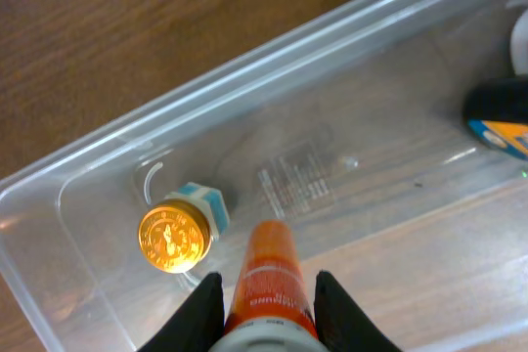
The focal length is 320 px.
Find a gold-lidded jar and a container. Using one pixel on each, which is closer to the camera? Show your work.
Gold-lidded jar: at (172, 231), depth ≈ 16.9 cm
Container: at (344, 155), depth ≈ 21.1 cm
Compare the depths: 16.9 < 21.1
Answer: gold-lidded jar
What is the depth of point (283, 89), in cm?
20.7
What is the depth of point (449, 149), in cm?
20.5
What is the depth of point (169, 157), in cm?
22.2
